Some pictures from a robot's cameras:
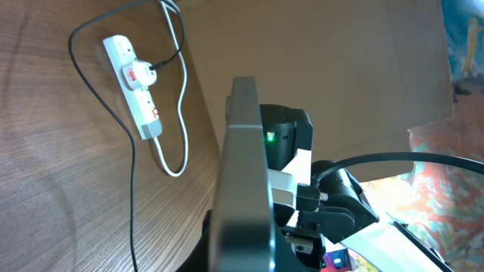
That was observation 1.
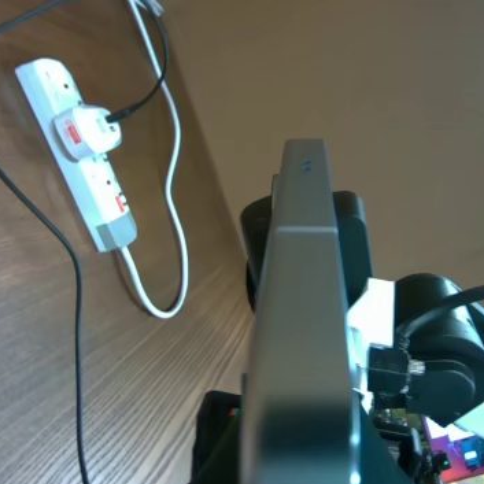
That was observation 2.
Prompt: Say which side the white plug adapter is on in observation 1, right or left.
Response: Left.

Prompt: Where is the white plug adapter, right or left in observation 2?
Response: Left.

